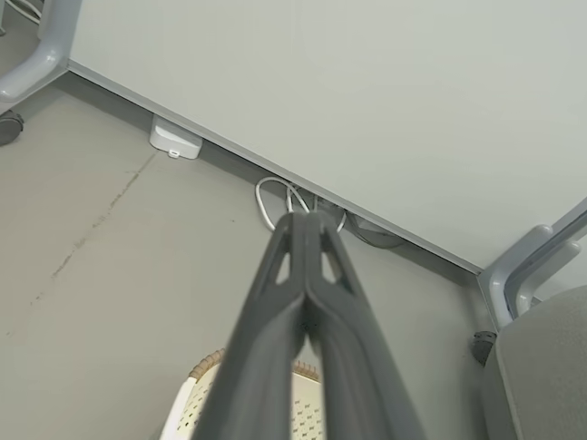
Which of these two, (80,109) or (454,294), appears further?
(454,294)

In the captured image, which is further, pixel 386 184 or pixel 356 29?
pixel 386 184

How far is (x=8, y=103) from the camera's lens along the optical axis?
0.642 meters

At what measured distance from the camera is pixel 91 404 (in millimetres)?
499

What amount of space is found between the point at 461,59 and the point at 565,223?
1.378 feet

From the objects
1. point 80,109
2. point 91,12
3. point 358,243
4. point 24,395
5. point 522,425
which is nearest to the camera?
point 24,395

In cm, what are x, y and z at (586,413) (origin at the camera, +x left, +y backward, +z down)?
(-35.7, -52.2, 23.6)

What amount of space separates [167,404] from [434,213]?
58.7 centimetres

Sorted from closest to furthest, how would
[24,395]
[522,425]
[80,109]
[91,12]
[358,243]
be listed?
[24,395]
[522,425]
[91,12]
[80,109]
[358,243]

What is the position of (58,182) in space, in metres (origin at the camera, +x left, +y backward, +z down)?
(0.349, -0.671, -0.056)

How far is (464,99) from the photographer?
708mm

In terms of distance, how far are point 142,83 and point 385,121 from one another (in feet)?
1.396

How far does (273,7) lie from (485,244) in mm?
622

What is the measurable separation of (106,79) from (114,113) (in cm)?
8.0

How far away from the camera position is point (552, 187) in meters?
0.793

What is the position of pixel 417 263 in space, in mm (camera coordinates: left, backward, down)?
(-280, -981, 98)

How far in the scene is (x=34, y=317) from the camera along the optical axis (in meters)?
0.530

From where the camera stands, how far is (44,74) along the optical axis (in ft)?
2.307

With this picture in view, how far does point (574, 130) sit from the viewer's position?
716mm

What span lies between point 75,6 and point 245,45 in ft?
0.896

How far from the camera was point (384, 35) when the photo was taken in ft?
2.168

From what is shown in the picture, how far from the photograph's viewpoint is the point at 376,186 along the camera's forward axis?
2.763ft
